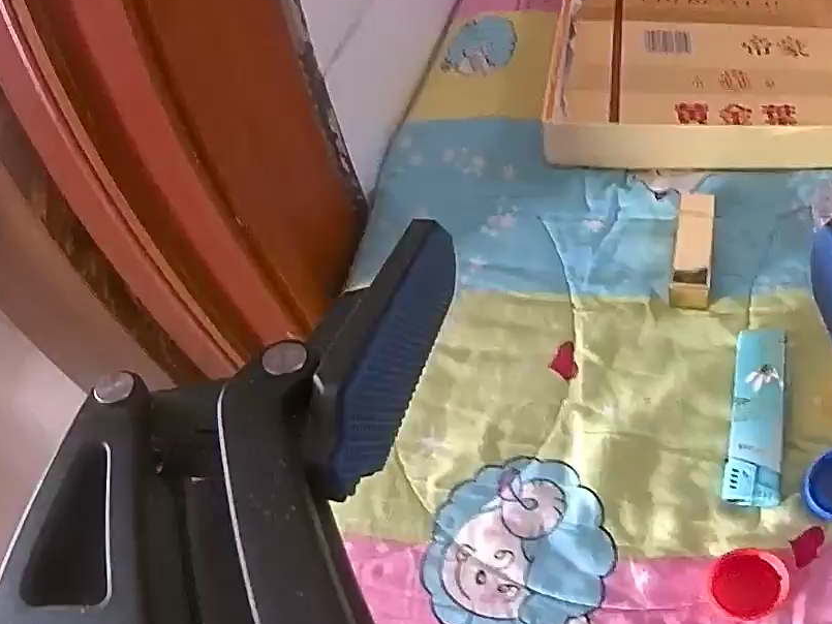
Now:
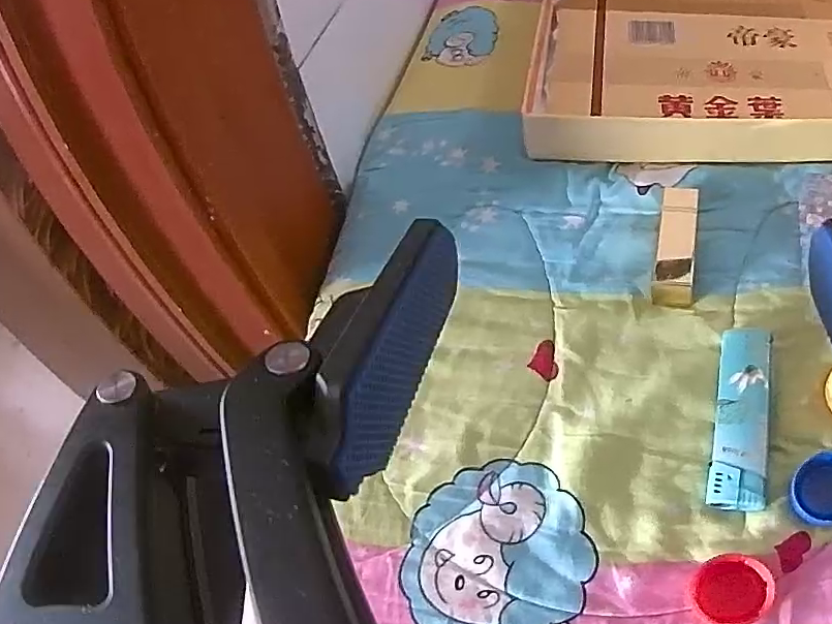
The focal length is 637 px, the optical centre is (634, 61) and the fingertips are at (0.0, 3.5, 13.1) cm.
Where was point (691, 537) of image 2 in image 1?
[708, 533]
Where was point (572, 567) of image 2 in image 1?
[591, 562]
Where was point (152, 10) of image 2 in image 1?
[183, 17]
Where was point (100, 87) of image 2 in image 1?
[129, 92]
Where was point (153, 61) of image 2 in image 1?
[181, 67]
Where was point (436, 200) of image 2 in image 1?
[457, 207]
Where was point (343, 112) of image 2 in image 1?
[365, 120]
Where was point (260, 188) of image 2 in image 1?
[286, 194]
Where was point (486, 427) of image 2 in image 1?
[507, 425]
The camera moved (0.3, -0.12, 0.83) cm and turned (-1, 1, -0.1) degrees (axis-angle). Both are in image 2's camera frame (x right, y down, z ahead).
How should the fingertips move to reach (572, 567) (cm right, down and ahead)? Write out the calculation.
Match in image 1: (591, 562)
Lens distortion: too large to triangulate
Depth by eye ≈ 17.6 cm
Right of the camera ≈ -2.3 cm
Down from the camera ≈ 18.4 cm
From the fingertips = (right, down, depth) - fingertips = (-2.3, 18.4, 17.6) - (0.0, 3.5, 13.1) = (-2.3, 14.9, 4.5) cm
If I closed now, would that point be between the fingertips? no
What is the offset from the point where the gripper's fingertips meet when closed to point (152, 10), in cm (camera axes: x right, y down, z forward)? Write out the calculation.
Match in image 1: (183, 17)
Lens distortion: too large to triangulate
Depth by eye ≈ 17.7 cm
Right of the camera ≈ -17.1 cm
Down from the camera ≈ -1.8 cm
From the fingertips = (right, down, depth) - fingertips = (-17.1, -1.8, 17.7) - (0.0, 3.5, 13.1) = (-17.1, -5.3, 4.6) cm
If I closed now, would that point be between the fingertips? no
